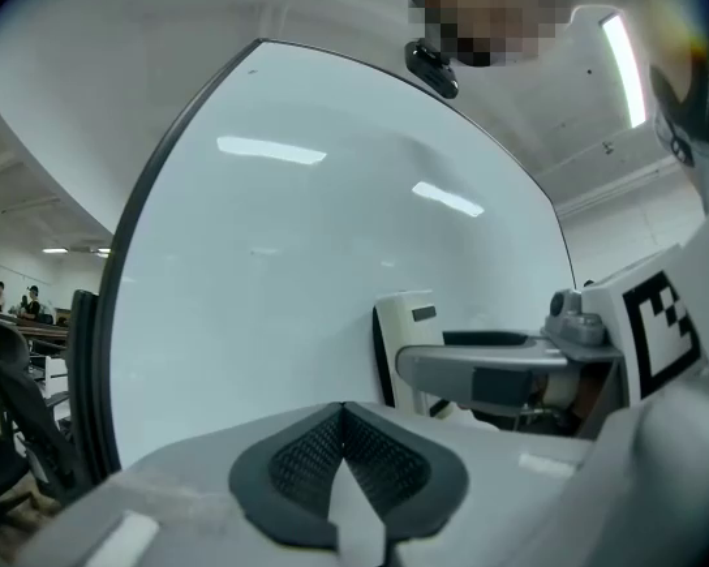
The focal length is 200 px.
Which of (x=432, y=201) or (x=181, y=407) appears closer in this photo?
(x=181, y=407)

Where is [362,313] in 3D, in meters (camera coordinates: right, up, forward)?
(0.010, -0.033, 0.214)

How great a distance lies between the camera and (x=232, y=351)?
15.2cm

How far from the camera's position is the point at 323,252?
0.685ft

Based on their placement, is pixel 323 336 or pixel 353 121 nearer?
pixel 323 336

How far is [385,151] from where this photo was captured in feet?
0.940

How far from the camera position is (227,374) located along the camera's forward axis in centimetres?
14.6

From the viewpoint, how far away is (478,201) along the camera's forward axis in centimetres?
37.5

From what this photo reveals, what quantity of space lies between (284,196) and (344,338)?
0.556 feet

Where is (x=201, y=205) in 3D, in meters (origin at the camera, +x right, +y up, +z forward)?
(-0.156, 0.085, 0.163)

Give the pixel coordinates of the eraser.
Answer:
(394, 319)

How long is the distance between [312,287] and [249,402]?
5.07 inches

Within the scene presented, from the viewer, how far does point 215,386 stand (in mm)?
139

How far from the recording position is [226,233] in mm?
169

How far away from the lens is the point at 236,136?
0.194 metres

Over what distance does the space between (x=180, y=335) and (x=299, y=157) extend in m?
0.241

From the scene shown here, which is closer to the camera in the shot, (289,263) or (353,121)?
(289,263)

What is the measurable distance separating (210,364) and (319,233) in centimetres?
17.2
